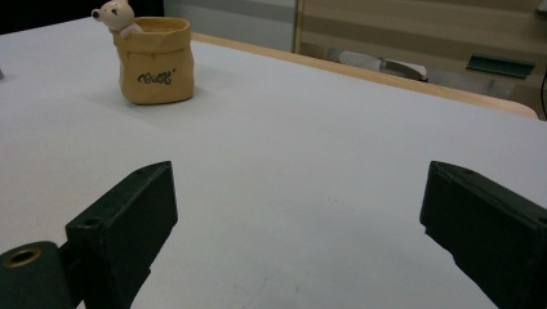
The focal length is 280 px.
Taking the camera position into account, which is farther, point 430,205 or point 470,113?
point 470,113

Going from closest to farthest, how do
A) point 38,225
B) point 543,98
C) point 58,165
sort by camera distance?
1. point 38,225
2. point 58,165
3. point 543,98

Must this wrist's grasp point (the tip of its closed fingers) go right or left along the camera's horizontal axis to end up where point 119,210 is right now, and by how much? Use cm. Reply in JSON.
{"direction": "left", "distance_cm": 4.5}

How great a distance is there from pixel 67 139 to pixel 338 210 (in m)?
0.246

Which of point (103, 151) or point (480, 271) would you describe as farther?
point (103, 151)

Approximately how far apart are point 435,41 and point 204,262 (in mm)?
1378

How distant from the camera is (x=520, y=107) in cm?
38.8

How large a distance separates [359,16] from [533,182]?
1258 millimetres

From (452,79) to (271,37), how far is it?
120.3 centimetres

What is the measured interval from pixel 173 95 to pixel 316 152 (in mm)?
169

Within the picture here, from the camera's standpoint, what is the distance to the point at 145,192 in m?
0.076

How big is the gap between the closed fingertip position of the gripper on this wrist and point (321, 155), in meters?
0.142

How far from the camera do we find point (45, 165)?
0.226 m

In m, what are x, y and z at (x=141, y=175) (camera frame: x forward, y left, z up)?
(0.082, 0.039, -0.006)

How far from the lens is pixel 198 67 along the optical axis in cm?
39.9

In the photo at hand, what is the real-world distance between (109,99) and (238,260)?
0.255 metres

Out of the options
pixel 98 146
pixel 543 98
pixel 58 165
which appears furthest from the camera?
pixel 543 98

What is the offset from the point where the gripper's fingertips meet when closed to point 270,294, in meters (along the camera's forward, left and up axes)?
(0.040, 0.010, -0.070)

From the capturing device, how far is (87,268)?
61 millimetres

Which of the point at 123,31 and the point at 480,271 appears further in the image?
the point at 123,31

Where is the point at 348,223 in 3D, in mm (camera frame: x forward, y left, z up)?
(192, -52, -48)

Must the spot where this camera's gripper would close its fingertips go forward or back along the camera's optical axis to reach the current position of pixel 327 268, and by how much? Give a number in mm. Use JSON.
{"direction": "forward", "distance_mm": 53}

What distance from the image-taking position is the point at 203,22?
162.9 centimetres

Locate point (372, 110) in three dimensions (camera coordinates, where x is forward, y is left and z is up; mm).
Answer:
(320, -113, 51)

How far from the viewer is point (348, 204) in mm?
206

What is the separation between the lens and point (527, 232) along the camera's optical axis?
6.0cm

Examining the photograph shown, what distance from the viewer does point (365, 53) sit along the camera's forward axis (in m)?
1.369
